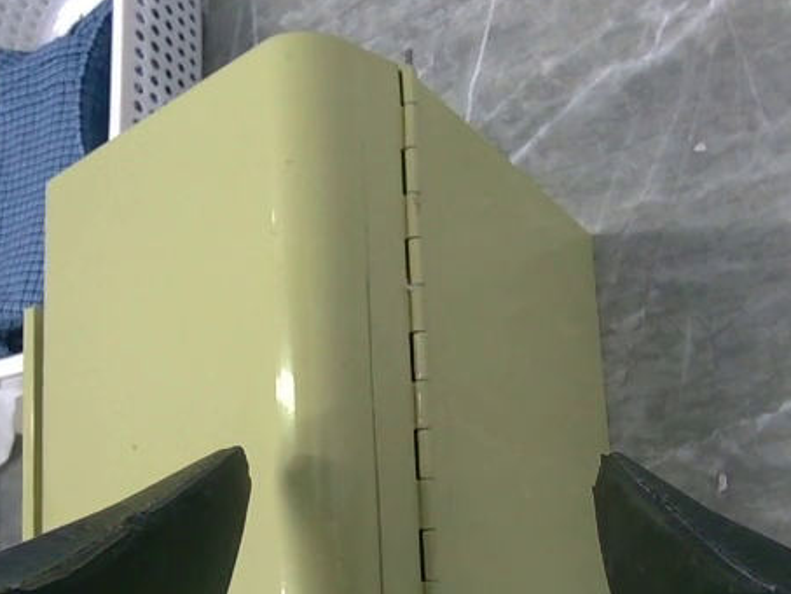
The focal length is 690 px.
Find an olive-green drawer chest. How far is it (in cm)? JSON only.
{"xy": [358, 404], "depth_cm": 16.2}
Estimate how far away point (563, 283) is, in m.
0.286
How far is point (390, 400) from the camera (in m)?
0.168
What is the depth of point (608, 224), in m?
0.333
